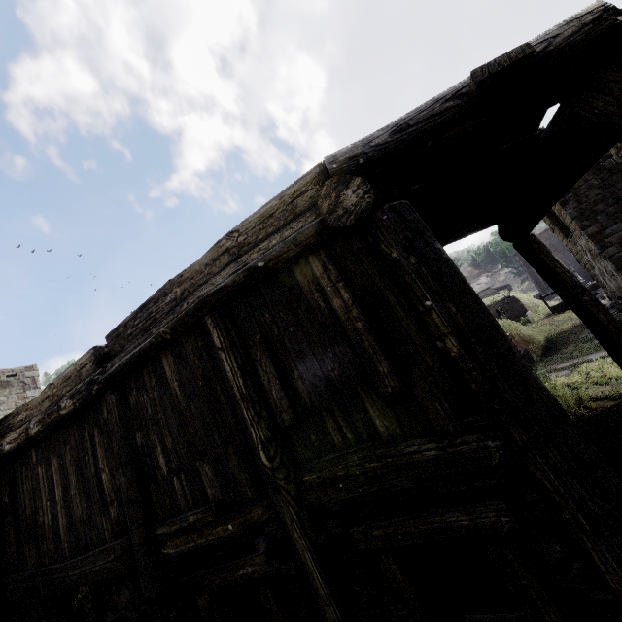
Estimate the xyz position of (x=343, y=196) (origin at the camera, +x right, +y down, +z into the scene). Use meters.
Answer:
(0.32, -1.14, 3.10)

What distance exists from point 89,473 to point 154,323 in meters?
2.76

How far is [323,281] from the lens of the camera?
3.28m

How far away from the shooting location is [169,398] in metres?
4.25

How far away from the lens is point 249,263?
3.68m

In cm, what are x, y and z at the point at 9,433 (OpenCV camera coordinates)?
(-599, 244, 618)

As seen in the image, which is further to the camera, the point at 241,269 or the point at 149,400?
the point at 149,400

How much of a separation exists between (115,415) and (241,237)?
327cm

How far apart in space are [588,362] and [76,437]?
55.3 ft

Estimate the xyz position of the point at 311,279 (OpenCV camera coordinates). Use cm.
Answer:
(1, -35, 340)

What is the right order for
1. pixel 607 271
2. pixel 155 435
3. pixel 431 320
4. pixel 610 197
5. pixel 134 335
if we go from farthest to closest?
1. pixel 607 271
2. pixel 610 197
3. pixel 134 335
4. pixel 155 435
5. pixel 431 320

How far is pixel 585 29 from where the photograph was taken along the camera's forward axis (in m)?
2.39

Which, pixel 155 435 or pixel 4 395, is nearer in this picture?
pixel 155 435

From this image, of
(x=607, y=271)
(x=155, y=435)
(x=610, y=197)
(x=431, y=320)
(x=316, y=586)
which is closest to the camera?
(x=431, y=320)

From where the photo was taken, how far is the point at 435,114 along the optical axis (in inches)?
110

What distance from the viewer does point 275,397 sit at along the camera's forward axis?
3.43m

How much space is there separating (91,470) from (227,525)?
9.15 feet

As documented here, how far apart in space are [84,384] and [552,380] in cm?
1466

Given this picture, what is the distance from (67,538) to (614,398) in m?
12.4

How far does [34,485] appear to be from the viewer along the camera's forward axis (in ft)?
18.7

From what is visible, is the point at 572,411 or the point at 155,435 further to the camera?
the point at 572,411

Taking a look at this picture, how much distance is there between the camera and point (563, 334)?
2153 cm

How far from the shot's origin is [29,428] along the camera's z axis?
18.7 ft
